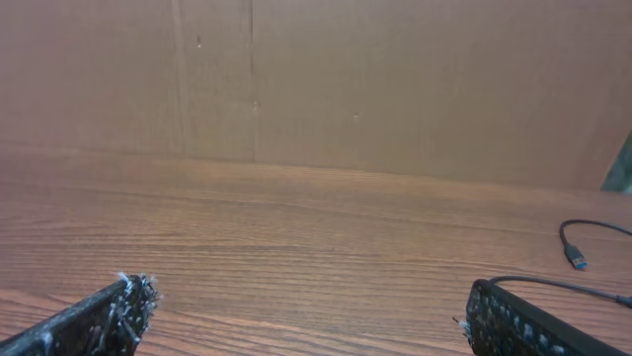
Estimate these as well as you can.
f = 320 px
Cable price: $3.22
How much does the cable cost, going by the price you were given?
The cable costs $3.22.
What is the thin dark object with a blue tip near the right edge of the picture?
A USB cable.
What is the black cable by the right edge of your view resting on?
The black cable is resting on the brown wood-grain surface.
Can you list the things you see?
I see a wood-grain surface, a plain brown panel behind it, black cabling with a blue USB connector, and my two dark gripper fingers.
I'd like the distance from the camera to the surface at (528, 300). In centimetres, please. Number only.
33.9
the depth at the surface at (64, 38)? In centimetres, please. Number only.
59.5
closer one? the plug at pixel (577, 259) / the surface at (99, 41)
plug at pixel (577, 259)
